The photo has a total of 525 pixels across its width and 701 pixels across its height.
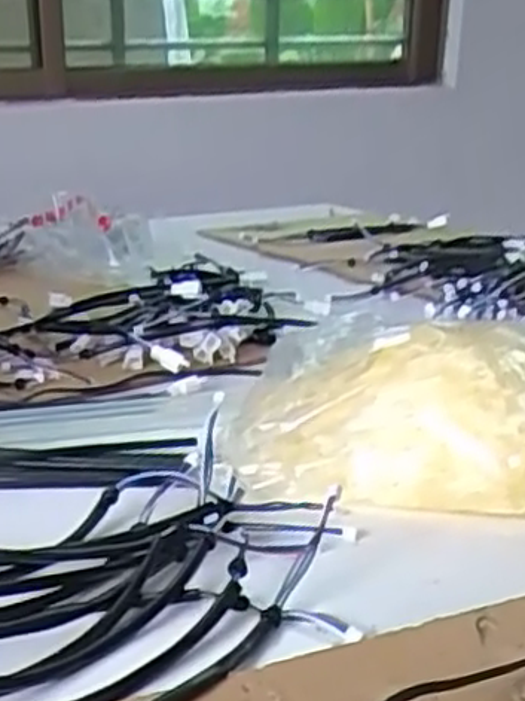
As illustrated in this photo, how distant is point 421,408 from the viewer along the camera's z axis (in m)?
0.66

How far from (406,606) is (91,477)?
254 mm

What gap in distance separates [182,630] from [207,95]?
2190mm

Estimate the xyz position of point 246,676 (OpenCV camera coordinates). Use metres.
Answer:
(-0.007, 0.155, 0.446)

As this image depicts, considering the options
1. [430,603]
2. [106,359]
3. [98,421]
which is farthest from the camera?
[106,359]

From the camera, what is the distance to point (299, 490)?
643 millimetres

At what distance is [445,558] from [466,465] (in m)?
0.07

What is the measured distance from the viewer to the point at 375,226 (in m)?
1.83

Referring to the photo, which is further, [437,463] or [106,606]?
[437,463]

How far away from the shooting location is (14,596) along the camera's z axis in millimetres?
498

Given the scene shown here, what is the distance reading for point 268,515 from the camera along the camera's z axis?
61.0 cm

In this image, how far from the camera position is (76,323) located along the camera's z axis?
101.6cm

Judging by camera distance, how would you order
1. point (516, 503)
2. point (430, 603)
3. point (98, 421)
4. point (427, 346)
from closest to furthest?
1. point (430, 603)
2. point (516, 503)
3. point (427, 346)
4. point (98, 421)

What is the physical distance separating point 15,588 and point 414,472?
275 mm

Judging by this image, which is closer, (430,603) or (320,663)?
(320,663)

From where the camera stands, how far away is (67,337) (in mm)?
1004

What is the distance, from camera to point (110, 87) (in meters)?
2.57

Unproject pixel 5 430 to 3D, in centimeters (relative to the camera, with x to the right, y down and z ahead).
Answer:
(-21.0, 6.5, 77.1)

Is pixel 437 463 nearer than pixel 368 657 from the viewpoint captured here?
No

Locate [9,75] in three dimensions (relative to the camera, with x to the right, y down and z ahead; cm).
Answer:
(-58.3, -62.6, 225.8)

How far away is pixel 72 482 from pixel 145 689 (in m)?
0.27

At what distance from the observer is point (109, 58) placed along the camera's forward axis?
8.351 feet

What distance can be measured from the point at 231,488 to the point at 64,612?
0.19 m
